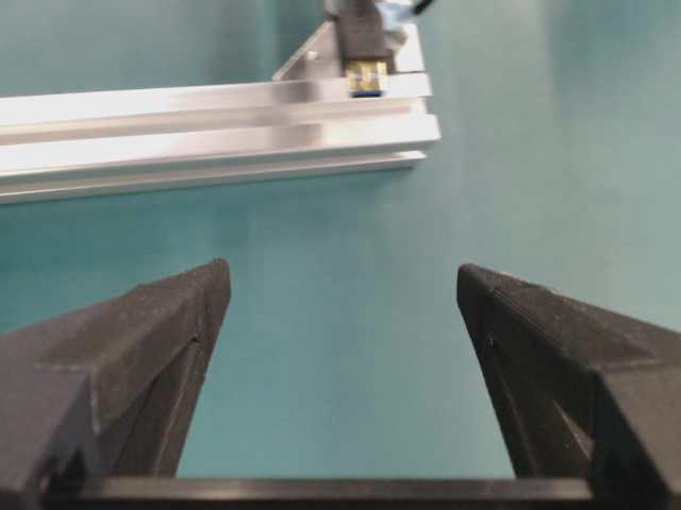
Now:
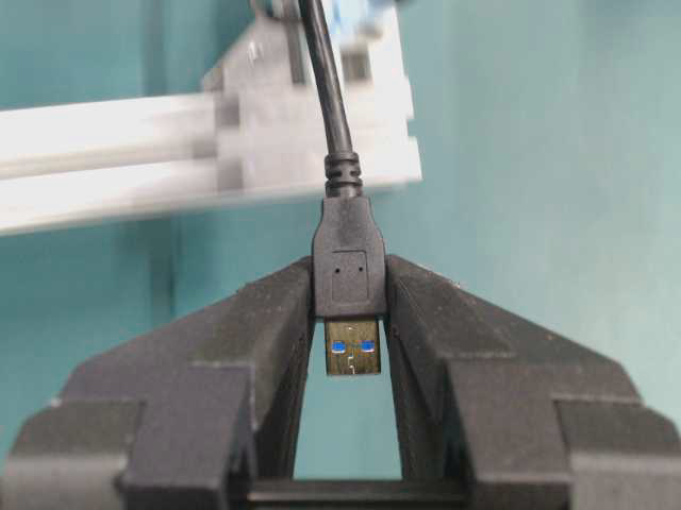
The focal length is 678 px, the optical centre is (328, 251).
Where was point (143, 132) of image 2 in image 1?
[234, 103]
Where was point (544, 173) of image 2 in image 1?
[531, 159]
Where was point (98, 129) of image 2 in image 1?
[202, 99]
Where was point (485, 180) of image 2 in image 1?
[486, 163]
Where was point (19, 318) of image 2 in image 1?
[126, 257]
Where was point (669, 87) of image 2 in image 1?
[621, 100]
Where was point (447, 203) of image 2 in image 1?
[458, 179]
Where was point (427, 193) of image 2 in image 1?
[442, 172]
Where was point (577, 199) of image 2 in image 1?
[559, 179]
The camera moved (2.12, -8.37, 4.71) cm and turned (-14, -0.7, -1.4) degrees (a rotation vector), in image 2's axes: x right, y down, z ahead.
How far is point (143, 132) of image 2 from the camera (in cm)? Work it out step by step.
Match in image 1: (234, 103)
Lens distortion: small
With the camera's turn undone = (234, 103) rotated by (14, 0.7, 1.4) degrees = (240, -86)
Disparity in y = -86 - 132 = -218 px
Pixels from centre = -86 - 251 = -337 px
Depth = (focal length × move down - pixels from centre × move ahead) / disparity = (678 × (-8.37) - (-337) × 4.71) / (-218) = (-5674.86 - (-1587.27)) / (-218) = -4087.59 / (-218) = 18.8 cm
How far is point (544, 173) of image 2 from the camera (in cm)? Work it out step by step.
Match in image 1: (531, 159)
Lens distortion: small
With the camera's turn undone = (531, 159) rotated by (14, 0.7, 1.4) degrees = (558, -14)
Disparity in y = -14 - 173 = -187 px
Pixels from centre = -14 - 251 = -265 px
Depth = (focal length × move down - pixels from centre × move ahead) / disparity = (678 × (-8.37) - (-265) × 4.71) / (-187) = (-5674.86 - (-1248.15)) / (-187) = -4426.71 / (-187) = 23.7 cm
